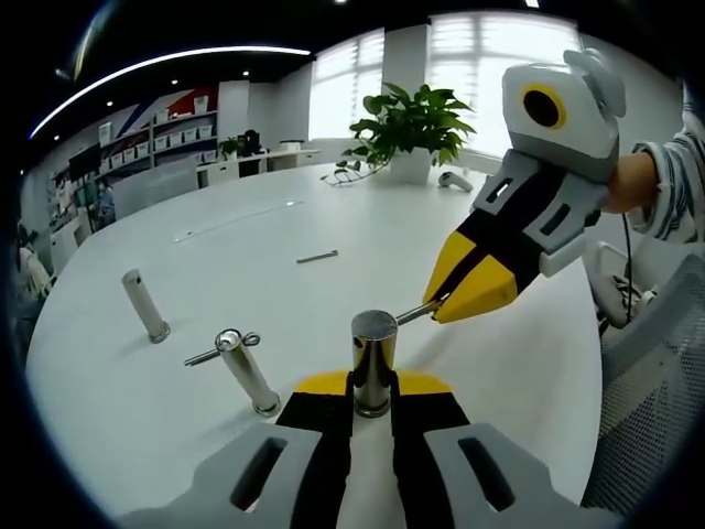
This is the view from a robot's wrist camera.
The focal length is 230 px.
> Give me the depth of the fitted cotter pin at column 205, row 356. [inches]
The camera is 3.1 in from the fitted cotter pin at column 205, row 356.
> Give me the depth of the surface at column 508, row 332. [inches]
The camera is 7.0 in from the surface at column 508, row 332.
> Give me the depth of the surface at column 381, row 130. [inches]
The camera is 24.8 in from the surface at column 381, row 130.
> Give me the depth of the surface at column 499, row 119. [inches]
The camera is 64.2 in from the surface at column 499, row 119.
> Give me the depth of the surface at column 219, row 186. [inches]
The camera is 28.4 in from the surface at column 219, row 186.
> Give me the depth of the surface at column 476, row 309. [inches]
The camera is 4.3 in from the surface at column 476, row 309.
